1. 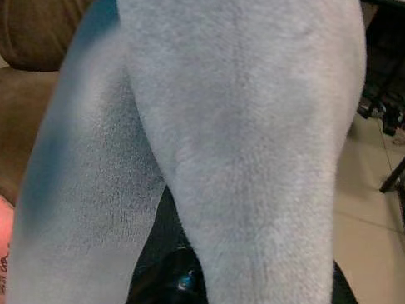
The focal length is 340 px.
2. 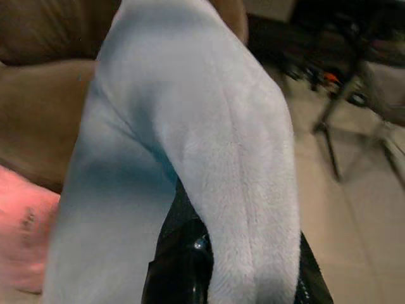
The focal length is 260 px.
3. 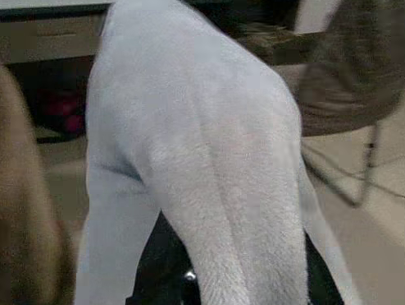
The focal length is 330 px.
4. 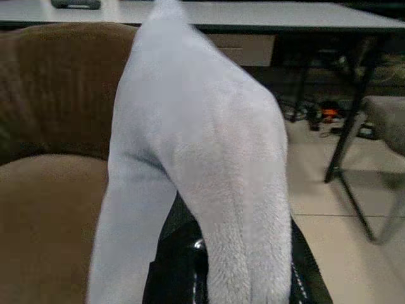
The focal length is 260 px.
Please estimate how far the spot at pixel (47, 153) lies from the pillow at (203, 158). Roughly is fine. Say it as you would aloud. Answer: ninety centimetres
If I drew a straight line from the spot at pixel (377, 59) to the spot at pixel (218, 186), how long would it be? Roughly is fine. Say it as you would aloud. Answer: one hundred seven centimetres
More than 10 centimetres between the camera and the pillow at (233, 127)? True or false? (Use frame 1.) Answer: false
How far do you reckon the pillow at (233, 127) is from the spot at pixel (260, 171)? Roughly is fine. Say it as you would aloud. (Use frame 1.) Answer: one centimetre
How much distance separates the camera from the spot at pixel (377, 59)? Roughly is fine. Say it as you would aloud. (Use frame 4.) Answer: eighty-nine centimetres
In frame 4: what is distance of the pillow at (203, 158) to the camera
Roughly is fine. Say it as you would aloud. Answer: six centimetres
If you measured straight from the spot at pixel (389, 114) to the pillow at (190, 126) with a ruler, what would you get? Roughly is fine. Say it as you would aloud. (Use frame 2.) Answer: one hundred twelve centimetres
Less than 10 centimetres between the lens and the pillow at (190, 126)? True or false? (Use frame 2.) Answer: true
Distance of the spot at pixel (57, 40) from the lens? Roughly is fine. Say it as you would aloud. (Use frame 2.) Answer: ninety-three centimetres
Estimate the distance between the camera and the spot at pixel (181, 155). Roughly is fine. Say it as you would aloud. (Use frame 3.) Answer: seven centimetres
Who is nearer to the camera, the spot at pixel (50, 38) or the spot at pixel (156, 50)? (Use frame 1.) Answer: the spot at pixel (156, 50)
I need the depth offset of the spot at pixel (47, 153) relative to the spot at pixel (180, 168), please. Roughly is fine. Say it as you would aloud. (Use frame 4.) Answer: seventy-five centimetres
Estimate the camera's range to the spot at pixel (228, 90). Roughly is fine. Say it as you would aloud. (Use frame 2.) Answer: eight centimetres
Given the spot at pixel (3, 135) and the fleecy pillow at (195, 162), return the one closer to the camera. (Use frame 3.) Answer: the fleecy pillow at (195, 162)
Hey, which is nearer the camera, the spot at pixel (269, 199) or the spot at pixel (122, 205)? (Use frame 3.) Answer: the spot at pixel (269, 199)
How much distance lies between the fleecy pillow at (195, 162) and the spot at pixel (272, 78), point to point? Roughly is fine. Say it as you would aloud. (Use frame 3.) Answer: three centimetres
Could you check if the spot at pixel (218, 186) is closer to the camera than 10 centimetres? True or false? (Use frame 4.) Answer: true
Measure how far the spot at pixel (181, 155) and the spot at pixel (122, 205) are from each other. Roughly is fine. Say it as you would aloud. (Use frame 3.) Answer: six centimetres
